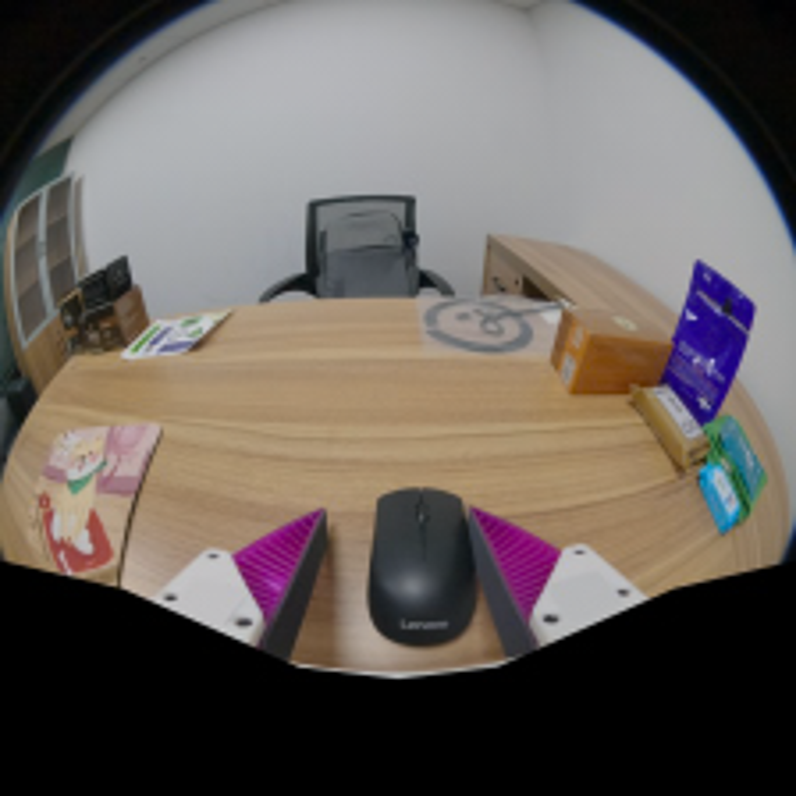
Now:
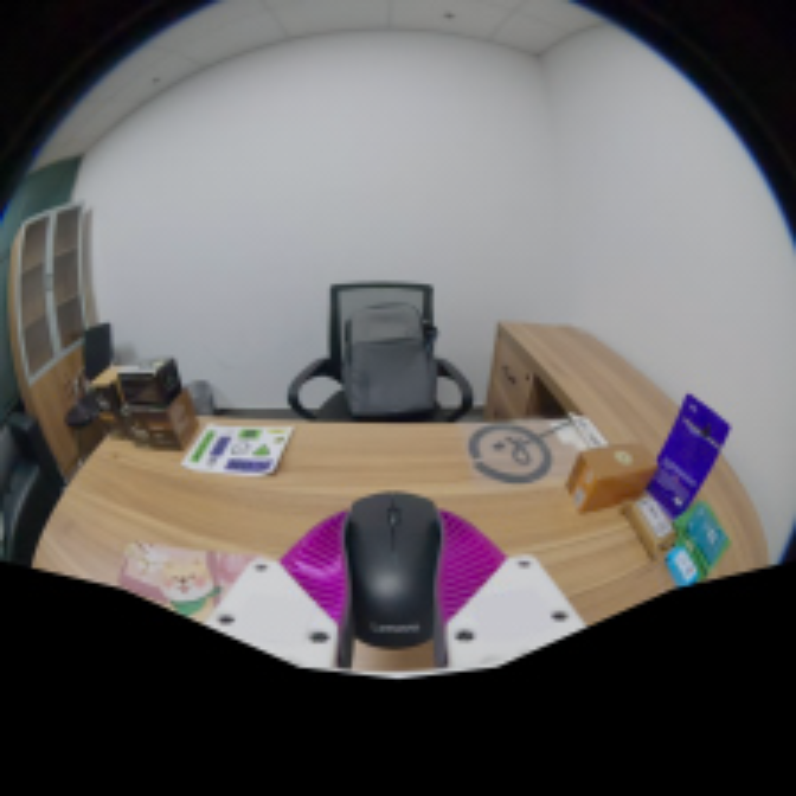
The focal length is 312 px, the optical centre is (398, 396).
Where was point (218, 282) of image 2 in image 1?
[203, 217]
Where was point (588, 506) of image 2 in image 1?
[581, 384]
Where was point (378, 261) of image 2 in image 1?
[363, 181]
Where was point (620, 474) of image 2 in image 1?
[622, 339]
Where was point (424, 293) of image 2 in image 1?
[406, 204]
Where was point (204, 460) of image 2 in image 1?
[142, 349]
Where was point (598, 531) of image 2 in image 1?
[600, 420]
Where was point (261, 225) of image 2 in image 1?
[244, 158]
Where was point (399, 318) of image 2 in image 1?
[377, 225]
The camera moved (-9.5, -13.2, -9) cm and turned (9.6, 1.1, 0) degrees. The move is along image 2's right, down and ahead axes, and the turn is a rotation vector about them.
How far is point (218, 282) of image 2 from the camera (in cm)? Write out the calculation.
Same point in image 1: (203, 217)
Lens distortion: too large to triangulate
Depth ≈ 145.8 cm
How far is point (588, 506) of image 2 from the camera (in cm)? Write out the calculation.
Same point in image 1: (581, 384)
Lens distortion: too large to triangulate
Depth ≈ 38.8 cm
